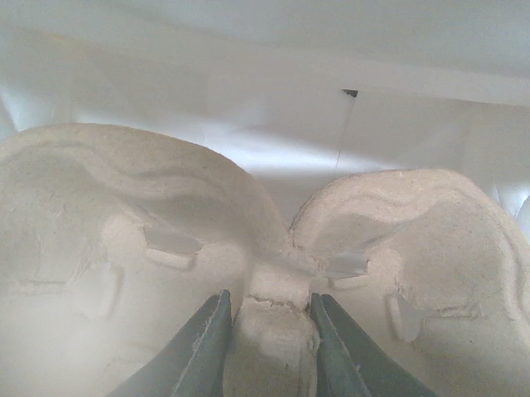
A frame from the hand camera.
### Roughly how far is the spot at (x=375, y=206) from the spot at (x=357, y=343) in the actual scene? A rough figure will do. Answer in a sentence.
The spot at (x=357, y=343) lies at a distance from the spot at (x=375, y=206) of about 3 centimetres.

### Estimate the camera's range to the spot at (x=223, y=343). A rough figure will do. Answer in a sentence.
The spot at (x=223, y=343) has a depth from the camera of 8 centimetres.

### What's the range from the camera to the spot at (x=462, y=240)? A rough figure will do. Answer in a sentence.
Measured from the camera, the spot at (x=462, y=240) is 8 centimetres away.

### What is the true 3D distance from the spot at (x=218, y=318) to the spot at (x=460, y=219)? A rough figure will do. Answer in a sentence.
The spot at (x=460, y=219) lies at a distance from the spot at (x=218, y=318) of about 6 centimetres.

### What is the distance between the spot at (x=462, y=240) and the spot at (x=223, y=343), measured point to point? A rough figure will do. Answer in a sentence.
A straight line from the spot at (x=462, y=240) to the spot at (x=223, y=343) would be 6 centimetres long.

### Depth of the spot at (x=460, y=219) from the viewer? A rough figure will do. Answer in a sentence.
The spot at (x=460, y=219) lies at roughly 8 centimetres from the camera.

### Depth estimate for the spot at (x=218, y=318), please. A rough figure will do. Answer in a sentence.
From the viewpoint of this photo, the spot at (x=218, y=318) is 8 centimetres away.

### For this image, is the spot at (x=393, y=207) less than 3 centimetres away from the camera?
no

